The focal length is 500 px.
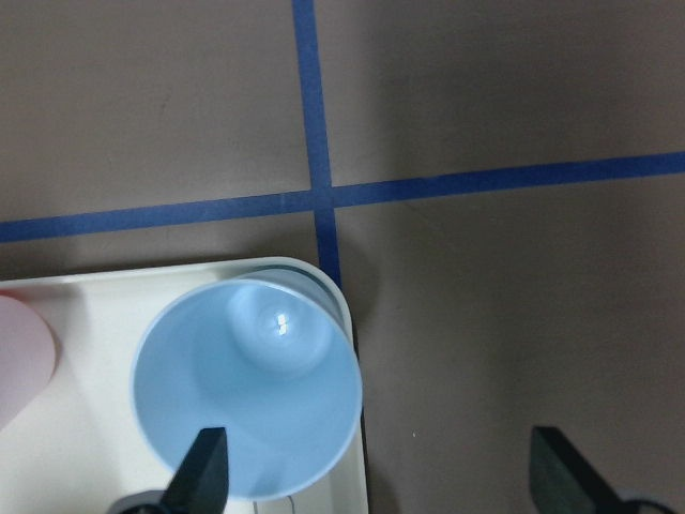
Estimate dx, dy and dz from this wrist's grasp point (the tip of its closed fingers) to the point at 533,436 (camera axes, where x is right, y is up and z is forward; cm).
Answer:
(4.2, 0.6, -1.6)

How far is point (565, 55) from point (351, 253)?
5.29 inches

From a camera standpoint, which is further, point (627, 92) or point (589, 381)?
point (589, 381)

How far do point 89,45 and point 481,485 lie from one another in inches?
11.40

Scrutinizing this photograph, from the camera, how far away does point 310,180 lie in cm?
23.7

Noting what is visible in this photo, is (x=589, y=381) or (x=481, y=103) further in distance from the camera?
(x=589, y=381)

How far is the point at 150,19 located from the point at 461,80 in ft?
0.477

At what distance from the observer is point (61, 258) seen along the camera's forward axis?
0.243 m

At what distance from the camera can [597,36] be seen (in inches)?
8.91

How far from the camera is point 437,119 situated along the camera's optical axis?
23.2 cm

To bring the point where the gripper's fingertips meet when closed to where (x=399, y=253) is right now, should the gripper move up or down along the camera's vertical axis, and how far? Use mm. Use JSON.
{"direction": "up", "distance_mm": 60}

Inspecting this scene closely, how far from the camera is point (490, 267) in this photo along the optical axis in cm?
24.3

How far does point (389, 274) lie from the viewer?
243 millimetres

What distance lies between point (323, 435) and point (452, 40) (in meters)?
0.181

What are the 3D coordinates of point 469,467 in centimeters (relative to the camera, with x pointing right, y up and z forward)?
(6.5, -10.8, 25.8)

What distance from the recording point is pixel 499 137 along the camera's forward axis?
0.766 feet

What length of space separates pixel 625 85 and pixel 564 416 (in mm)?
164

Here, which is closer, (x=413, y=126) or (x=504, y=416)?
(x=413, y=126)

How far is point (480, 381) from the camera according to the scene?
25.1 cm

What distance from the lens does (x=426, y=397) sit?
0.253 meters

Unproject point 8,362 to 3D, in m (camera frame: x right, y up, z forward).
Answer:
(-0.141, -0.043, 0.206)

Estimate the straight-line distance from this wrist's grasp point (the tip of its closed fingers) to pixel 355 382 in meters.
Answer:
0.023

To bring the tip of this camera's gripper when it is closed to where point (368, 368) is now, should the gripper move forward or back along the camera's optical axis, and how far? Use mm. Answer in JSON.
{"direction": "forward", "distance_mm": 91}

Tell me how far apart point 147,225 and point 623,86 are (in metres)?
0.234

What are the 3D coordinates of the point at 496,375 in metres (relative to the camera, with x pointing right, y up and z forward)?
(0.076, -0.059, 0.251)
